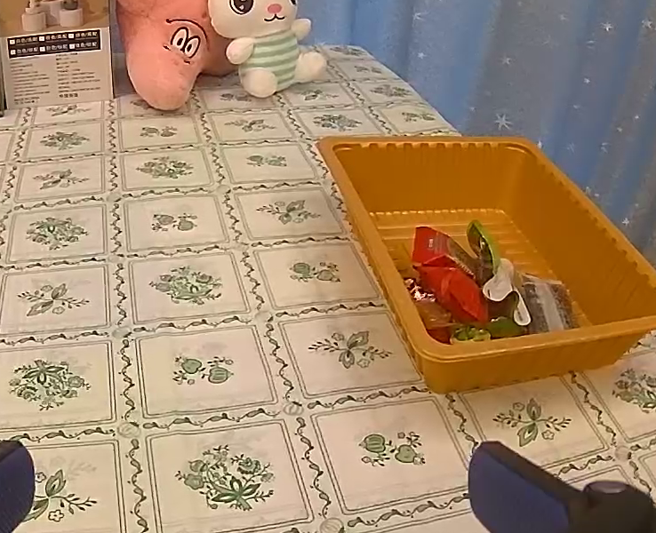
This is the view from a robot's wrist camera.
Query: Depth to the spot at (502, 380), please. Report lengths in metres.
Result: about 0.433m
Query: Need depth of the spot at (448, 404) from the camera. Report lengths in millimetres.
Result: about 422mm
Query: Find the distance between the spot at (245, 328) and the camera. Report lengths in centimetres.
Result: about 46.2cm
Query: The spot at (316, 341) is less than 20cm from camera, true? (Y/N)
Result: N
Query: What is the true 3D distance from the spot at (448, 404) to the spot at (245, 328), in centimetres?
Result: about 14.9cm
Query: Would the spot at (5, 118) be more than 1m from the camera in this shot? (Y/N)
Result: N
